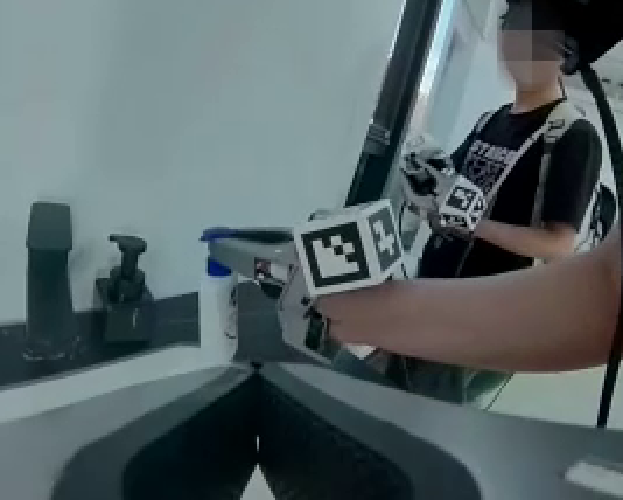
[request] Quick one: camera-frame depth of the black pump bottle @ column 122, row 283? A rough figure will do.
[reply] The black pump bottle @ column 122, row 283 sits about 40 cm away.
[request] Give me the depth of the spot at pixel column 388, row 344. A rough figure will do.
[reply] Looks like 33 cm.
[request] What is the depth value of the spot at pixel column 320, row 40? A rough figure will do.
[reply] That's 57 cm.
